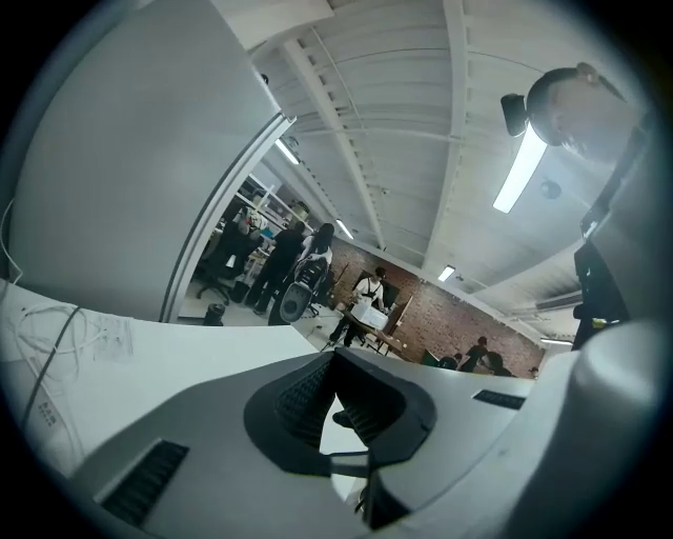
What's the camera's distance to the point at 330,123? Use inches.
Close to 64.5 inches.
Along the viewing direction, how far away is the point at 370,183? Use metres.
Its depth is about 2.741 metres.
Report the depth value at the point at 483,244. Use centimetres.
Around 219.9 centimetres.
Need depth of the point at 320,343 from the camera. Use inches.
The depth is 100.5 inches.
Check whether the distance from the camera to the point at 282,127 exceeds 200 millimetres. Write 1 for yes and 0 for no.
1
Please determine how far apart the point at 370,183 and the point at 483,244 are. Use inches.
About 91.6 inches apart.
